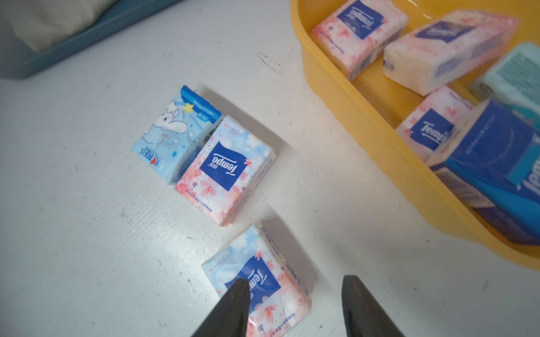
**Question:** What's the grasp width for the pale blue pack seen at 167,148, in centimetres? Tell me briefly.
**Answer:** Measured across, the pale blue pack seen at 167,148 comes to 5.0 cm.

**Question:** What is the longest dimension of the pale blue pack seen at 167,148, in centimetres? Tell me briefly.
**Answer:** Lengthwise, the pale blue pack seen at 167,148 comes in at around 7.4 cm.

